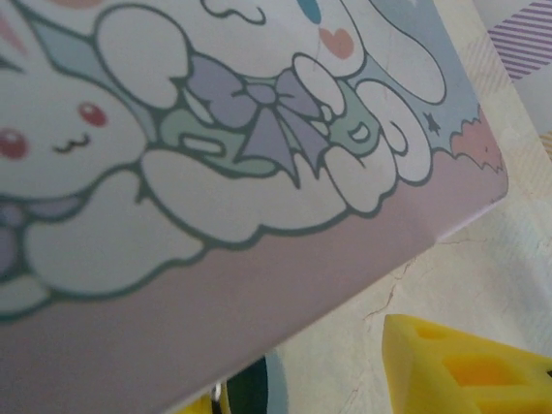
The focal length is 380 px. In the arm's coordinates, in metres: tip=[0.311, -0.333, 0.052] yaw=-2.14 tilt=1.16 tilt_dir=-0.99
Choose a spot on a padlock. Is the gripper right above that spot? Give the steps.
Padlock: pixel (251, 394)
Where the gripper would land: (235, 350)
Offset right in the picture ≈ -0.002 m
Offset up in the picture ≈ -0.012 m
Picture right, in the arm's axes = (cos(yaw), sin(yaw)) = (cos(-2.14), sin(-2.14)) = (-0.539, -0.842)
Picture up, in the arm's axes = (-sin(yaw), cos(yaw)) = (0.842, -0.539)
Move = offset right × picture right + offset up × picture up = -0.002 × (-0.539, -0.842) + (-0.012) × (0.842, -0.539) = (-0.009, 0.008) m
New position = tip + move = (0.311, -0.333) + (-0.009, 0.008) = (0.302, -0.325) m
Length of the move = √((-0.009)² + 0.008²) = 0.012 m
Lined up (within 0.02 m)? 0.012 < 0.02, so yes
